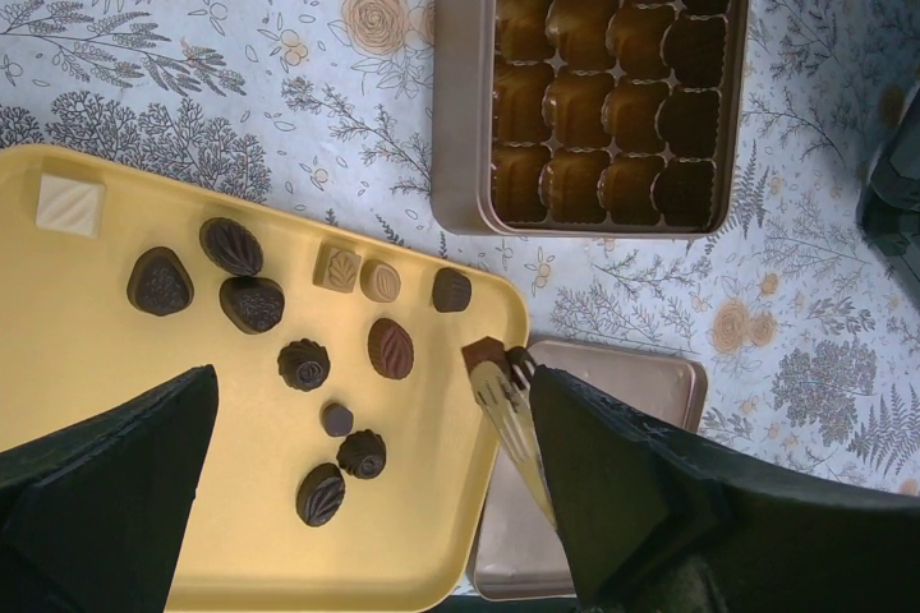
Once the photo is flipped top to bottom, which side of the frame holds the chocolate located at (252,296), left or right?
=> left
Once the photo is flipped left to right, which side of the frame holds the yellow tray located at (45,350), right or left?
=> right
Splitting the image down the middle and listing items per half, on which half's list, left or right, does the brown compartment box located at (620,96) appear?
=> right
